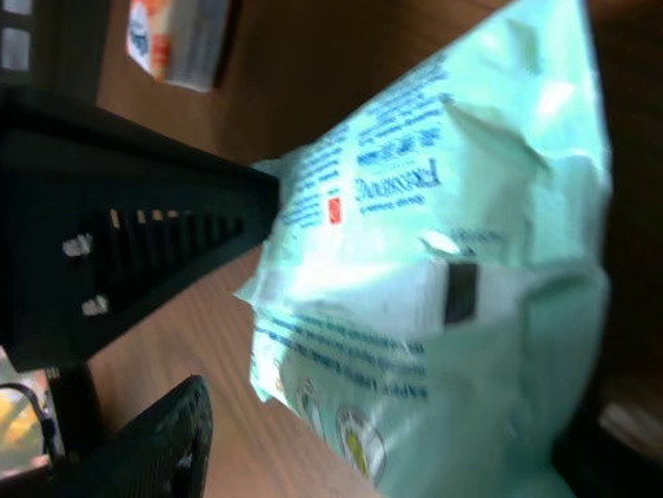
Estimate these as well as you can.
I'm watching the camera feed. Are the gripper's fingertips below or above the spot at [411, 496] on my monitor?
above

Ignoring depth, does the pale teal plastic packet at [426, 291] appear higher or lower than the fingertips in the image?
higher

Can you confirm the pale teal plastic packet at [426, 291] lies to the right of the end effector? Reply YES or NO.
YES

